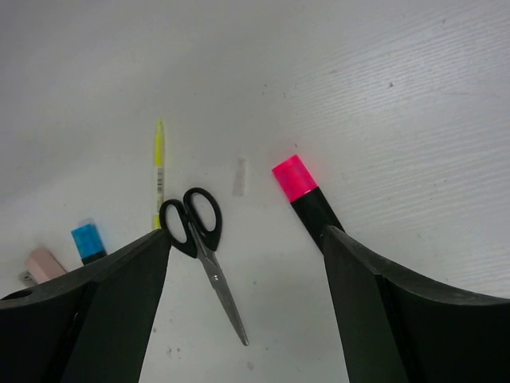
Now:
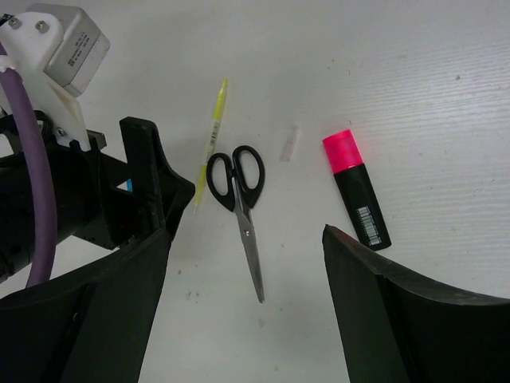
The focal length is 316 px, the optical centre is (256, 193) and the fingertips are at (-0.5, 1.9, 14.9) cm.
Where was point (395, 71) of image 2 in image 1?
[330, 87]
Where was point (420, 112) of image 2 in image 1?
[362, 124]
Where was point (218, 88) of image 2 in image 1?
[154, 132]
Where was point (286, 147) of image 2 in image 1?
[237, 182]
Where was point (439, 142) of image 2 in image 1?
[387, 151]
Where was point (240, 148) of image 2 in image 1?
[190, 192]
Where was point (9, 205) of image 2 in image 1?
out of view
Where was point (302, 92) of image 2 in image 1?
[241, 122]
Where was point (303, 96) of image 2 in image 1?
[243, 127]
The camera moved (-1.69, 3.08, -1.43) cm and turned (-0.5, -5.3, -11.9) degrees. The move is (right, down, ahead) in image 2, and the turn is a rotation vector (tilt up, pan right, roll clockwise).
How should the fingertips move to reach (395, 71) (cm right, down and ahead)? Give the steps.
Match in image 1: (330, 87)
Lens distortion: small
With the camera's turn undone = (330, 87) rotated by (0.5, 5.3, 11.9) degrees = (383, 102)
Parallax in y = 102 - 71 = 31 px
Pixels from centre = 102 - 193 = -91 px
Depth = (focal length * move down - pixels from centre * move ahead) / parallax = (316 * 3.08 - (-91) * (-1.43)) / 31 = (973.28 - 130.13) / 31 = 843.15 / 31 = 27.2 cm
Right of the camera ~ 12.1 cm
Down from the camera ~ -10.6 cm
From the fingertips = (right, down, depth) - fingertips = (12.1, -10.6, 27.2) - (-0.5, 1.9, 14.9) = (12.6, -12.5, 12.3) cm
Would closing now pinch that exact spot? no
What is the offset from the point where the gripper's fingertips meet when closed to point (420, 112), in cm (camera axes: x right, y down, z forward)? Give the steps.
Match in image 1: (362, 124)
Lens distortion: small
With the camera's turn undone = (362, 124) rotated by (0.5, 5.3, 11.9) degrees = (409, 146)
Parallax in y = 146 - 112 = 34 px
Pixels from centre = 146 - 193 = -47 px
Depth = (focal length * move down - pixels from centre * move ahead) / parallax = (316 * 3.08 - (-47) * (-1.43)) / 34 = (973.28 - 67.21) / 34 = 906.07 / 34 = 26.6 cm
Right of the camera ~ 14.0 cm
Down from the camera ~ -6.9 cm
From the fingertips = (right, down, depth) - fingertips = (14.0, -6.9, 26.6) - (-0.5, 1.9, 14.9) = (14.5, -8.8, 11.7) cm
Would closing now pinch that exact spot? no
